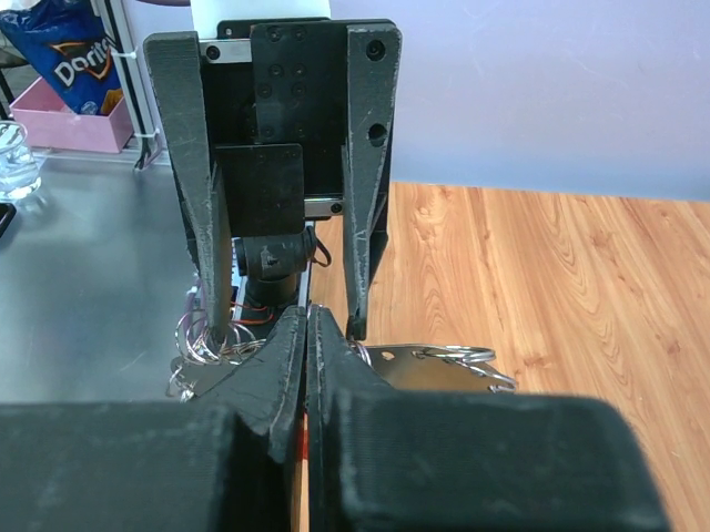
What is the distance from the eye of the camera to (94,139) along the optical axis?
0.757 meters

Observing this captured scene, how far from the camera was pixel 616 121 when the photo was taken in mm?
770

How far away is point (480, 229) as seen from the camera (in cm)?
74.3

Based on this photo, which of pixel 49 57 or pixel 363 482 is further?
pixel 49 57

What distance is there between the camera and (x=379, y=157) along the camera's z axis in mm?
190

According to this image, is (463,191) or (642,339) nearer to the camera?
(642,339)

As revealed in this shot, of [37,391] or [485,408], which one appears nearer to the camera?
[485,408]

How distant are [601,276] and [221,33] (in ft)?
2.160

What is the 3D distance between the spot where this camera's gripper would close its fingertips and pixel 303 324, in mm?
24

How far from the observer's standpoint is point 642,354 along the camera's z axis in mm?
625

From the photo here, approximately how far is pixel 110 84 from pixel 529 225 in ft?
2.311

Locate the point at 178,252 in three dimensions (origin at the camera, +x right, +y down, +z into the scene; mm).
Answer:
(-252, -20, 655)

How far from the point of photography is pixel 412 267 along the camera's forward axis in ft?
2.234

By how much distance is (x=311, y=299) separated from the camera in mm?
627

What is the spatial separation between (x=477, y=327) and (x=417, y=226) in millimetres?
187

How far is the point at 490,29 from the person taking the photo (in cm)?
66.4

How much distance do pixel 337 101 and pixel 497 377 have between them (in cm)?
45.2

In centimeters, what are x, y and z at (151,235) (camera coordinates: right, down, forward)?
(-29.9, -4.5, 67.1)

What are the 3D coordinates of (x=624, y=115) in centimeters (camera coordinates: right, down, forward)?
(40.6, -22.9, 76.1)

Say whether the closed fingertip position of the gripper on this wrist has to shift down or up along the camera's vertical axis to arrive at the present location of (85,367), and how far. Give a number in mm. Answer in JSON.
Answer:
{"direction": "down", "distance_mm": 102}

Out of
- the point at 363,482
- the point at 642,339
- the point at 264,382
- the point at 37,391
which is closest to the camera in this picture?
the point at 363,482

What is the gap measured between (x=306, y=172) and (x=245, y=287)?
38.4cm

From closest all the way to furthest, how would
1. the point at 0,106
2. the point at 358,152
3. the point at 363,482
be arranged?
the point at 363,482 → the point at 358,152 → the point at 0,106

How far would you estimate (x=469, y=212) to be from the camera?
0.765 m

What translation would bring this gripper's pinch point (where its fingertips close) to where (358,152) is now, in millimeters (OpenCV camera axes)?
(22, -62, 40)

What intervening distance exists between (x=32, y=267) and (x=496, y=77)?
714 millimetres

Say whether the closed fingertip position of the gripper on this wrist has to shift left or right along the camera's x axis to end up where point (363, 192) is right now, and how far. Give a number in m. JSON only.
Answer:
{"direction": "right", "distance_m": 0.024}
